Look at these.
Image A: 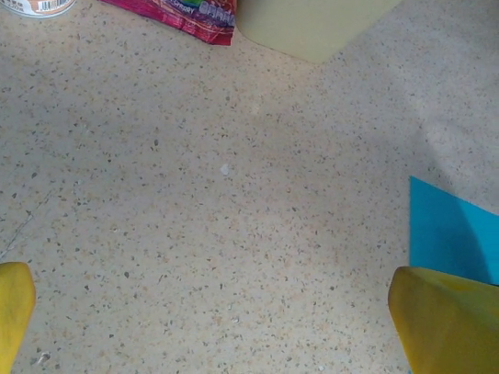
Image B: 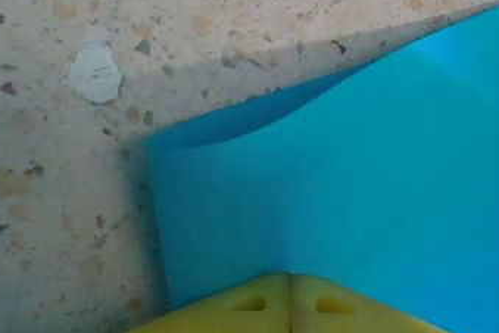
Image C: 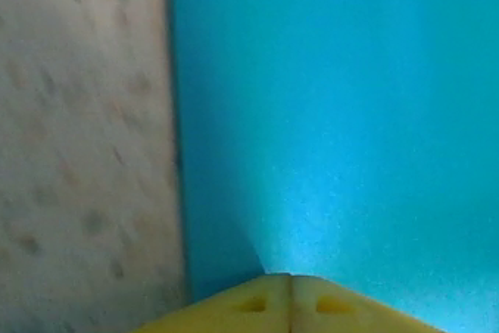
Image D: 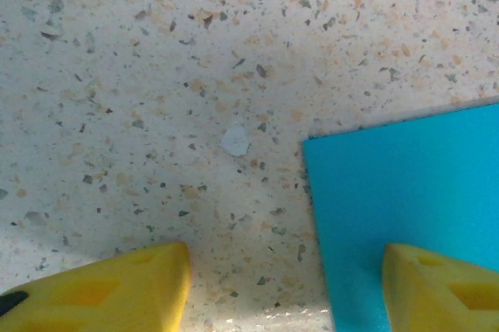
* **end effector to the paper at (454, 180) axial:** 16 mm.
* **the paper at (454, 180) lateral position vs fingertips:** 50 mm right.
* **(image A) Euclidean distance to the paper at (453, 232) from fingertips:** 399 mm.
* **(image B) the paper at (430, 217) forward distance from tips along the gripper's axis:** 21 mm.
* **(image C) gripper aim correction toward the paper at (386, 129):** 17 mm right, 20 mm up.
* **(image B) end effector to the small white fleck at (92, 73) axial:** 6 mm.
